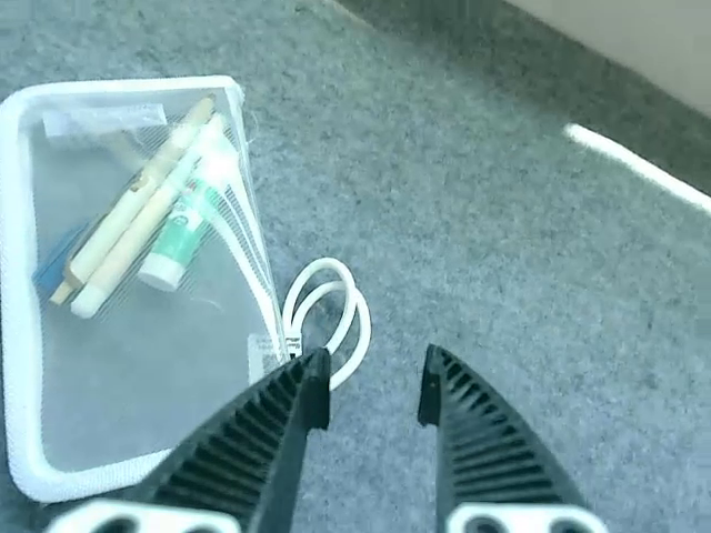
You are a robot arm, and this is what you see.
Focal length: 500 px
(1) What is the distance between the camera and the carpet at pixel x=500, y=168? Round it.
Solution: Estimated at 0.36 m.
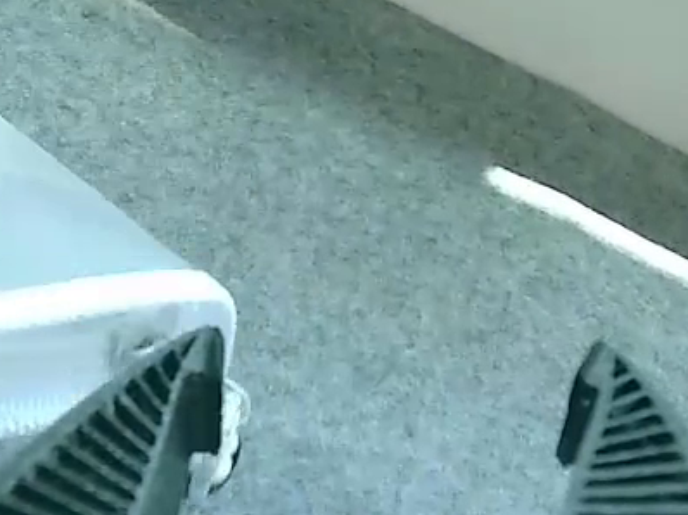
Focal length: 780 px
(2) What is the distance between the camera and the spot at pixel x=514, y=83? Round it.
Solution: Estimated at 0.47 m.
